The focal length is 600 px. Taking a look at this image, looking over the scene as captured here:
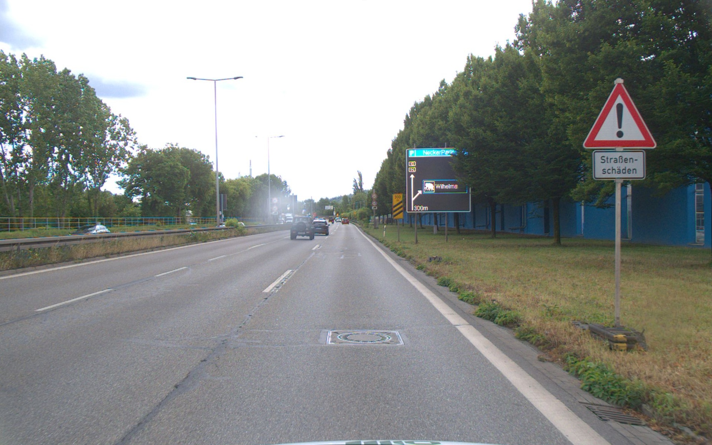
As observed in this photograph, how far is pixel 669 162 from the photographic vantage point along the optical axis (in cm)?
1533

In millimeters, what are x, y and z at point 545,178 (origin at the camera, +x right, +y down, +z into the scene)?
(8086, -1696, 26338)

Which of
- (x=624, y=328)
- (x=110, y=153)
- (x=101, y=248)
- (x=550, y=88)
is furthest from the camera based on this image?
(x=110, y=153)

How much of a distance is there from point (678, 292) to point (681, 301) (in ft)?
3.85

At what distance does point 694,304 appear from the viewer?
923 centimetres

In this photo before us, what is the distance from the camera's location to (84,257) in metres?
20.3

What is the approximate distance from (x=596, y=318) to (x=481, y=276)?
7.17 meters

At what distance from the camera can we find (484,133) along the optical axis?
2708cm

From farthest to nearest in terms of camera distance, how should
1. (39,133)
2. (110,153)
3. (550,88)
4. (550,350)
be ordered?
(110,153) → (39,133) → (550,88) → (550,350)

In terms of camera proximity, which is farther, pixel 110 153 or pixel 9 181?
pixel 110 153

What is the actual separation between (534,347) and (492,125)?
21.2 m

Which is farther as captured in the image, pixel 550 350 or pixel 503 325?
pixel 503 325

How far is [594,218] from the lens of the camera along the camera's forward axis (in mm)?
37048

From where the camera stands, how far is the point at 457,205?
34407 millimetres

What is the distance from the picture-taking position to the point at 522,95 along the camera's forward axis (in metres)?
26.4

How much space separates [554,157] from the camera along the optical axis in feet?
87.5

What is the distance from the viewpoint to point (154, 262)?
66.0 feet

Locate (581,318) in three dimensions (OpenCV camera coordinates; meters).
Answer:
(3.11, 1.34, 8.47)

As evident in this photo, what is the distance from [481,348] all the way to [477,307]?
3.32m

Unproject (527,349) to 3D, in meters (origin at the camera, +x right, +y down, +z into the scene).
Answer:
(2.01, 1.51, 7.26)

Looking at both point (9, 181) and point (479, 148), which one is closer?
point (479, 148)

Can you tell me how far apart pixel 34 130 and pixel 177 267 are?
49213 millimetres

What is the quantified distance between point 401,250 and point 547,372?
2143 cm
